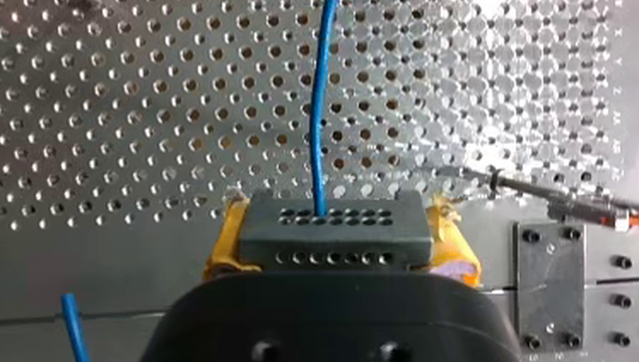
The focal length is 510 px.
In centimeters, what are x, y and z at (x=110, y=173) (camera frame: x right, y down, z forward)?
(-15.7, -0.6, 39.4)

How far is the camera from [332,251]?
11.0cm

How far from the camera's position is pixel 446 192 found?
0.391 meters

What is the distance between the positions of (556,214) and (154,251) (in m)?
0.285

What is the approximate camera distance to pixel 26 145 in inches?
15.23

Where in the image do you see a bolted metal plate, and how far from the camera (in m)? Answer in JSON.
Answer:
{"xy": [551, 282], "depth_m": 0.393}

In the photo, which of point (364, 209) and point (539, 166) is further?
point (539, 166)

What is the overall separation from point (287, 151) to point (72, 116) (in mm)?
158

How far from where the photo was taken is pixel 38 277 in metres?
0.400

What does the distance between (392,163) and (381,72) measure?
6.7 centimetres

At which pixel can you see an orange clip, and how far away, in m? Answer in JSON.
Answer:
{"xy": [588, 205], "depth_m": 0.232}

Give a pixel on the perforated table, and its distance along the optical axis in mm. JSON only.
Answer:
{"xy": [142, 108], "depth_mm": 384}

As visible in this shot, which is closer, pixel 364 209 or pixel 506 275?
pixel 364 209

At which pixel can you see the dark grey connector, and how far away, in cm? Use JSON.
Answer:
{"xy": [334, 227], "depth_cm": 11.2}

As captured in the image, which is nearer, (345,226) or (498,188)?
(345,226)

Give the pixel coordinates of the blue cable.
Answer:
(318, 89)

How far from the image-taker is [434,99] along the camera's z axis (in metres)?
0.384

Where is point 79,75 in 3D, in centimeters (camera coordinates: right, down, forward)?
(-17.3, -7.5, 38.1)

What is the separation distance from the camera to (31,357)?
1.329 ft

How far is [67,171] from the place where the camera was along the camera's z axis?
1.284 feet

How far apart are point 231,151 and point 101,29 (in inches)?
4.86

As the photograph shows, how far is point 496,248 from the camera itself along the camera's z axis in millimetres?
395
